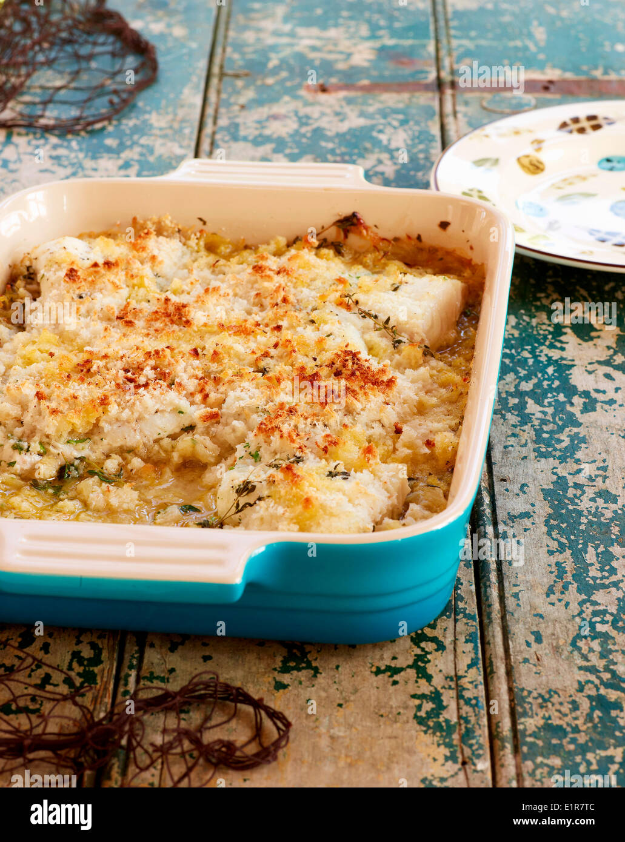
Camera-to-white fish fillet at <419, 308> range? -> ~568 millimeters
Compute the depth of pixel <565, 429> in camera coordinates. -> ~582 millimeters
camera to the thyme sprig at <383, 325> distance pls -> ~566 millimeters
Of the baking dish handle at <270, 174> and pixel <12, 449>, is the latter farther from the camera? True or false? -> False
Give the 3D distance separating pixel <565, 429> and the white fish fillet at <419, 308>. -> ~87 millimeters
